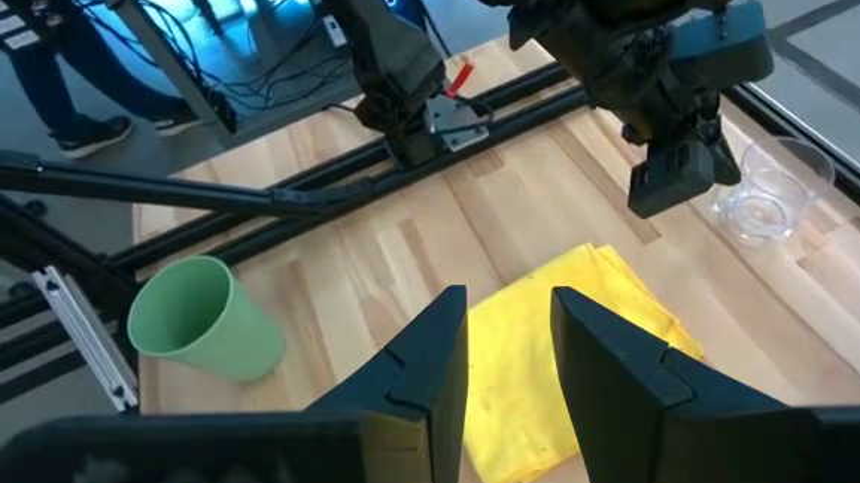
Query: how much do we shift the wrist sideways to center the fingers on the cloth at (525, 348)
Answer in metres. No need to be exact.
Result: About 0.04 metres right, I think.
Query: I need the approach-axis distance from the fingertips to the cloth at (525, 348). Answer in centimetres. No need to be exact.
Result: Close to 28 centimetres.
